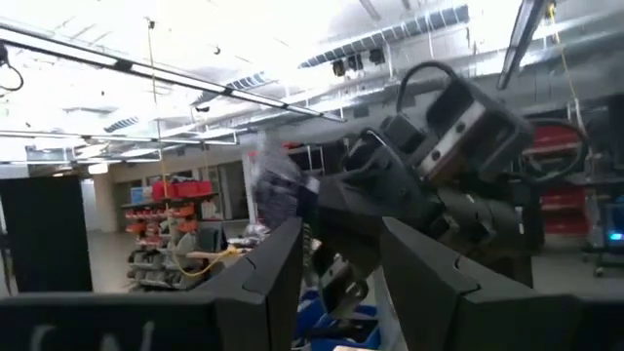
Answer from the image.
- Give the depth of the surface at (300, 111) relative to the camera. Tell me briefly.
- The surface at (300, 111) lies at roughly 209 in from the camera.
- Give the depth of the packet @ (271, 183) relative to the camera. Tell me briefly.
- The packet @ (271, 183) lies at roughly 7 in from the camera.
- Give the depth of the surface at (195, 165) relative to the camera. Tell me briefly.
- The surface at (195, 165) lies at roughly 215 in from the camera.
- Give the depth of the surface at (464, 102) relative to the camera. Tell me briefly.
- The surface at (464, 102) lies at roughly 7 in from the camera.
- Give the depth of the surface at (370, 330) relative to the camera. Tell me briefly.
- The surface at (370, 330) lies at roughly 87 in from the camera.
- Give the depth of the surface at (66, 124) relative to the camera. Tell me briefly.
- The surface at (66, 124) lies at roughly 180 in from the camera.
